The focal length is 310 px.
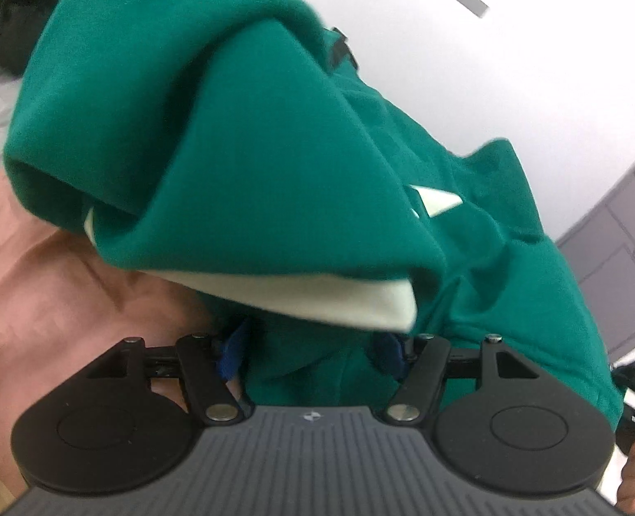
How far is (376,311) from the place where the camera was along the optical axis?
0.293 ft

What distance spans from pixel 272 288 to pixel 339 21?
168.8 centimetres

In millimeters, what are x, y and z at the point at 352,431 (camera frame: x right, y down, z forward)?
(7, 35, 56)

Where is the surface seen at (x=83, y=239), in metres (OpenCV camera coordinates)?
(-0.124, -0.009, 0.130)

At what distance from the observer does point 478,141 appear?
4.646 feet

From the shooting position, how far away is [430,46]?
1.203 metres

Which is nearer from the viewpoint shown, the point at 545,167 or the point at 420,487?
the point at 420,487

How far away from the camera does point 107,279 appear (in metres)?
0.127

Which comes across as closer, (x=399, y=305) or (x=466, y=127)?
(x=399, y=305)

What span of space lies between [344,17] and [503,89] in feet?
2.930

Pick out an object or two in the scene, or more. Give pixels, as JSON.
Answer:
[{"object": "green hoodie", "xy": [273, 155]}, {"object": "grey panelled cabinet door", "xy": [610, 254]}]

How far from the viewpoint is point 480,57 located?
1147 mm

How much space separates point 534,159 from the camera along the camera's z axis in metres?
1.340

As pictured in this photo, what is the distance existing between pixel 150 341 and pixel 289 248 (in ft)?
0.295

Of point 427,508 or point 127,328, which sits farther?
point 127,328

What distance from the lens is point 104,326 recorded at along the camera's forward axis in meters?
0.114

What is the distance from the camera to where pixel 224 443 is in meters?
0.051

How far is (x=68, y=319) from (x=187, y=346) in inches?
2.78
